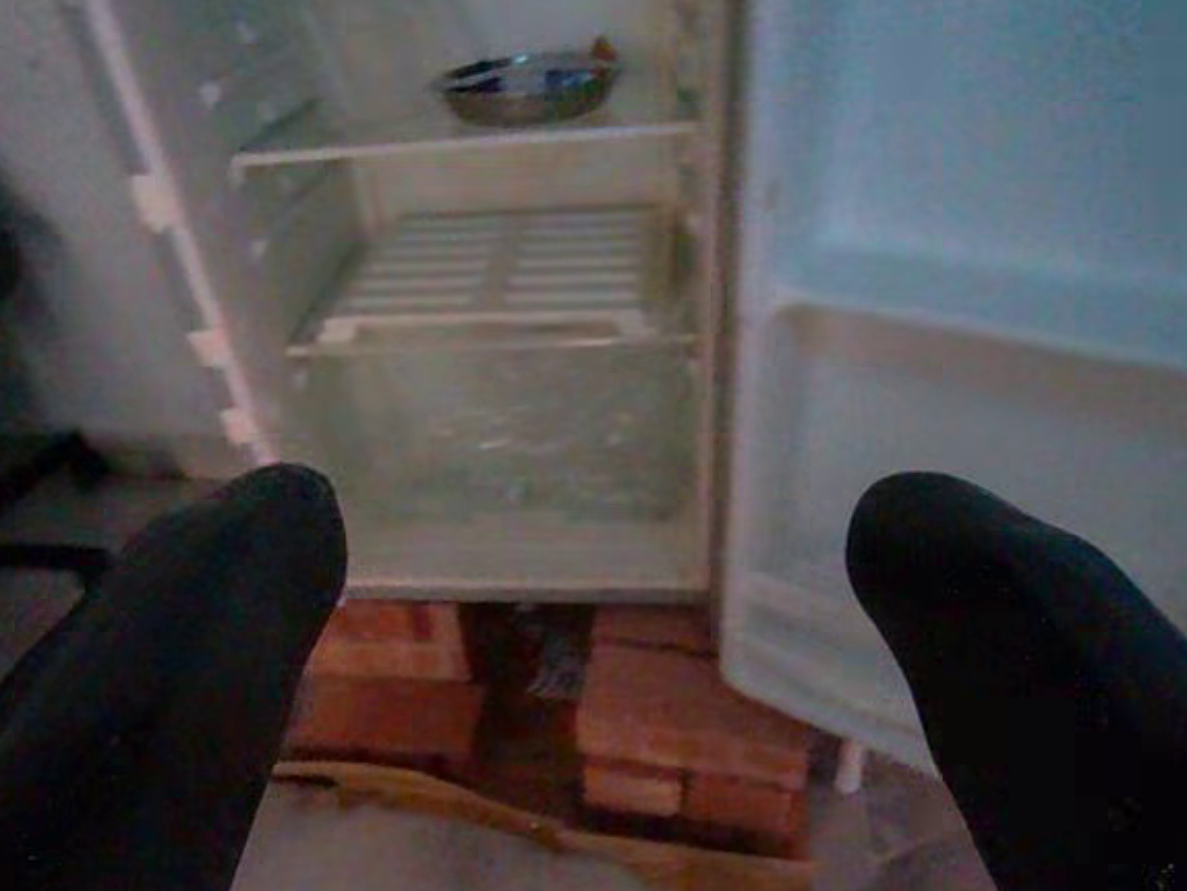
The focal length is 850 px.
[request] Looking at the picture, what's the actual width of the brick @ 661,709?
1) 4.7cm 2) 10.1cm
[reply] 2)
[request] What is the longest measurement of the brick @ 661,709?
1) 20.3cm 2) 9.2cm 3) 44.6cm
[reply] 1)
